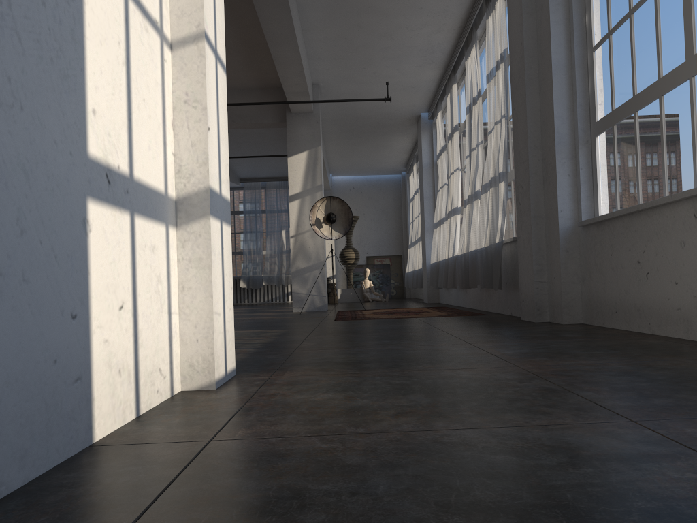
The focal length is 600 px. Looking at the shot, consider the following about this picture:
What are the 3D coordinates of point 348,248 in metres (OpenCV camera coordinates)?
(-0.70, -0.69, 16.14)

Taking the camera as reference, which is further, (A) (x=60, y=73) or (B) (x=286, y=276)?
(B) (x=286, y=276)

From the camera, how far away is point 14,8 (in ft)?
4.14

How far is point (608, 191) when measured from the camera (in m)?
4.84

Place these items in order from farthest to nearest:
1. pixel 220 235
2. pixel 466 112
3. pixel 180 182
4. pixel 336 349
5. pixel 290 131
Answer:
1. pixel 290 131
2. pixel 466 112
3. pixel 336 349
4. pixel 220 235
5. pixel 180 182

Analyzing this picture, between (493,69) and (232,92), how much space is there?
526 cm

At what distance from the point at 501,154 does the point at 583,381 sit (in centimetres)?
486

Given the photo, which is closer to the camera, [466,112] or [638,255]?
[638,255]

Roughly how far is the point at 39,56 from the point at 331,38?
25.7ft

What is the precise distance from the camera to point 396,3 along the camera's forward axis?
7663 millimetres

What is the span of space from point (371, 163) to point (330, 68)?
7627 millimetres

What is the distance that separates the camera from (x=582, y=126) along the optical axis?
5.12 m

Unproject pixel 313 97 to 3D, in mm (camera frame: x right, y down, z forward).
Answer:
(-1065, -3094, 10543)

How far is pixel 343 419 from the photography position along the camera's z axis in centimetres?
173

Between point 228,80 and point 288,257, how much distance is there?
912 cm

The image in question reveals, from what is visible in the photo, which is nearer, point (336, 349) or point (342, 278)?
point (336, 349)

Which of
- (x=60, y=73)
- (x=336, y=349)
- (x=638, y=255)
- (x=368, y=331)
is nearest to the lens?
(x=60, y=73)

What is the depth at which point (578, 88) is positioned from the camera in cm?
513

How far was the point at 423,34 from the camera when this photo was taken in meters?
8.63

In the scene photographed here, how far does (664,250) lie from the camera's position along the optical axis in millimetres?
3777

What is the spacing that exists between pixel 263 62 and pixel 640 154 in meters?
6.82

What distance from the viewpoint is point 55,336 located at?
4.54ft

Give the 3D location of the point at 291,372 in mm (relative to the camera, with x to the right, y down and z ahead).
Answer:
(-380, 450, 2782)
